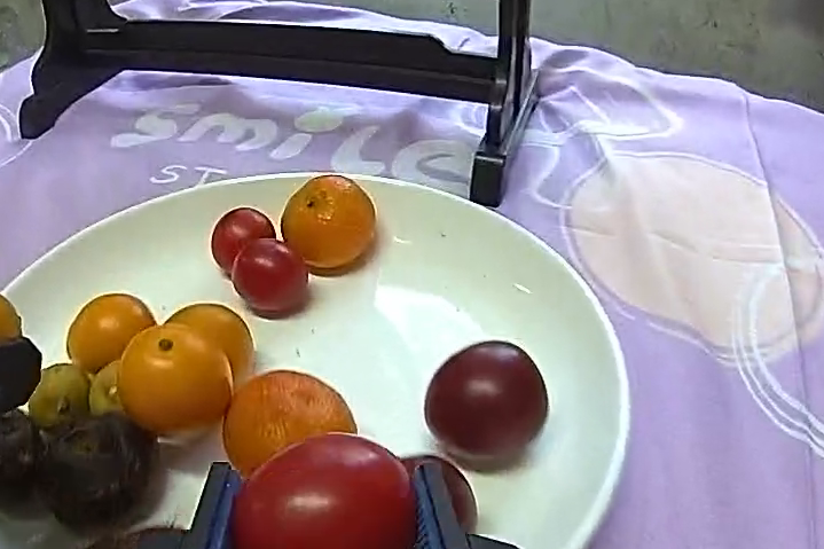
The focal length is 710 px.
Query: In a camera frame with z pointing forward, is the z-offset from the red tomato seen at (x=326, y=520) to the dark fruit seen at (x=485, y=397) positive or negative? Return JSON.
Result: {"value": "positive"}
Query: Drawing a vertical line through the dark fruit seen at (x=485, y=397), how many of the red tomato seen at (x=326, y=520) and the dark fruit seen at (x=485, y=397) lie strictly to its left in the picture: none or one? Return JSON.
Result: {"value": "one"}
Query: Suppose the red tomato seen at (x=326, y=520) gets carried past the dark fruit seen at (x=485, y=397) to its far side. Would it go right or left across the image? Return JSON.
Result: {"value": "right"}
